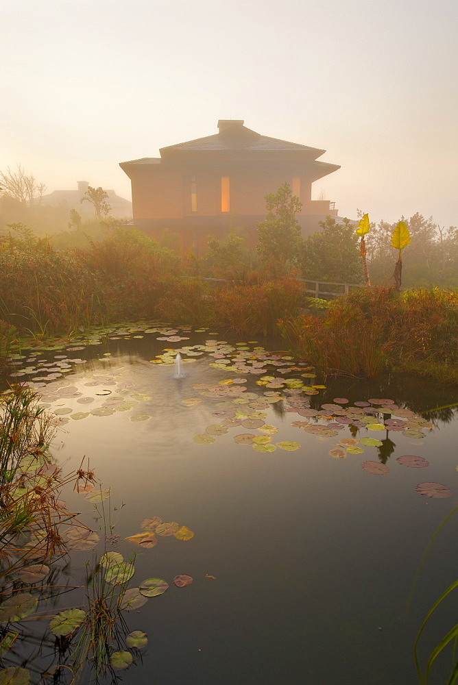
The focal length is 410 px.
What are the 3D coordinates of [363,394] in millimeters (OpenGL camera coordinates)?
(1885, -728, -5805)

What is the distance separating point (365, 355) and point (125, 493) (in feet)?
14.6

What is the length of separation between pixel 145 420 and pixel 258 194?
85.0 ft

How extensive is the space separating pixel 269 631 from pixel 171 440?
7.84 ft

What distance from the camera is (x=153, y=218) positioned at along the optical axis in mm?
25688

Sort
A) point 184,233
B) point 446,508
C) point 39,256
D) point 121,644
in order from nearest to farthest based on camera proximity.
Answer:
point 121,644, point 446,508, point 39,256, point 184,233

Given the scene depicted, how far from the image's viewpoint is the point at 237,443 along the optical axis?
4289mm

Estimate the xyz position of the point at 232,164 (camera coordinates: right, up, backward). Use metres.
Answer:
(0.25, 11.66, -27.05)

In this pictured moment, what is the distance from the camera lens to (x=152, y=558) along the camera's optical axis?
106 inches

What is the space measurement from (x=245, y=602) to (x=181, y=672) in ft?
1.65

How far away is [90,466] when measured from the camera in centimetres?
389

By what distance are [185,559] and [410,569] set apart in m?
1.44

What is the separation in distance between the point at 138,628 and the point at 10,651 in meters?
0.63

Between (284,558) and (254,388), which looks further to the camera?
(254,388)

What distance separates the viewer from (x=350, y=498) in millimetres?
3375

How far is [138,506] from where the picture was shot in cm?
324

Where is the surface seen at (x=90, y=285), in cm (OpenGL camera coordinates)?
(-372, 152, -1112)

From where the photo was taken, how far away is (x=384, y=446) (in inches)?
167

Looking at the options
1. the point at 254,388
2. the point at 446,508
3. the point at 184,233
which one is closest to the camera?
the point at 446,508

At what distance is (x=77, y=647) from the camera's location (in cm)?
206

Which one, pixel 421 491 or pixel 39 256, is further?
pixel 39 256

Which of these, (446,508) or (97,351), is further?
(97,351)

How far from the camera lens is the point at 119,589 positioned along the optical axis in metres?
2.45
